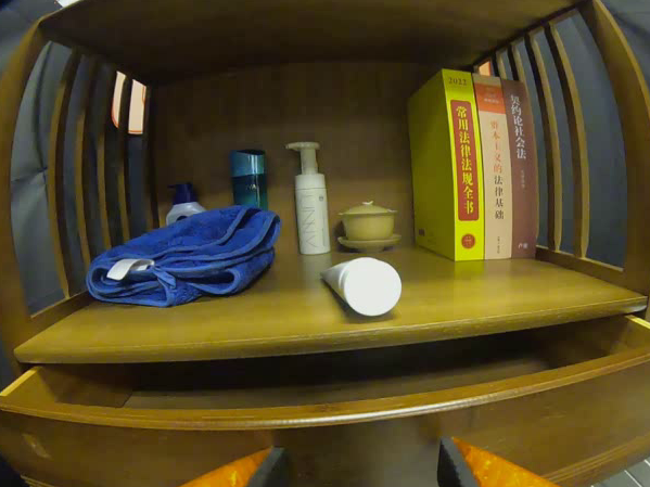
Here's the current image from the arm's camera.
depth from camera for the white tube near [364, 285]
Report lengths in centimetres. Round it. Leave out the unit.
=> 23
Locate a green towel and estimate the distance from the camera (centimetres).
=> No green towel in this image
